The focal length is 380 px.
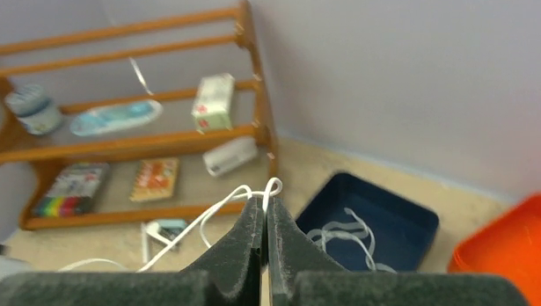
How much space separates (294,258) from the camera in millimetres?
85

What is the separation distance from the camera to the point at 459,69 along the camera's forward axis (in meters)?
0.51

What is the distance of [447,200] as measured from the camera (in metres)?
0.64

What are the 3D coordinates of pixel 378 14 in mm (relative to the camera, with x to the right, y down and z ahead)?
(144, -184, 515)

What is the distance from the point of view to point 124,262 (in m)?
0.66

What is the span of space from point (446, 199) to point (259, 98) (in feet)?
1.16

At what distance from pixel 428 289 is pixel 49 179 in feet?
2.89

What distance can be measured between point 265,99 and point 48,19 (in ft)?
1.51

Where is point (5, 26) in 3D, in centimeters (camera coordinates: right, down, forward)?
(-47.3, -22.5, 68.1)

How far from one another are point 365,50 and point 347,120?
0.15m

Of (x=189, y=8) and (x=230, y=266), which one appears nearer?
(x=230, y=266)

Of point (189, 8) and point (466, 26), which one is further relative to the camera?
point (189, 8)

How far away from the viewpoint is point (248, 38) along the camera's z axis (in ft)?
1.81

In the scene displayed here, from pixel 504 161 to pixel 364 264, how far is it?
264mm

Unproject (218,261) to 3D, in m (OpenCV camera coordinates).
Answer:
(-0.011, 0.024, 0.083)

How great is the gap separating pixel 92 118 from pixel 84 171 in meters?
0.15

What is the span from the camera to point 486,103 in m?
0.53

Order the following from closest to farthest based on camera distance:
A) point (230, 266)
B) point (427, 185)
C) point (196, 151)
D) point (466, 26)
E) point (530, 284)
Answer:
point (230, 266), point (466, 26), point (530, 284), point (427, 185), point (196, 151)

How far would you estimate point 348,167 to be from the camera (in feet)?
2.36

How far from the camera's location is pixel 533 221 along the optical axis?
22.89 inches

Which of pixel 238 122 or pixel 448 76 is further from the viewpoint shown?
pixel 238 122

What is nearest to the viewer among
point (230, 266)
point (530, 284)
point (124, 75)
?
point (230, 266)

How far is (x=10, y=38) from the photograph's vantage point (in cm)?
69.1
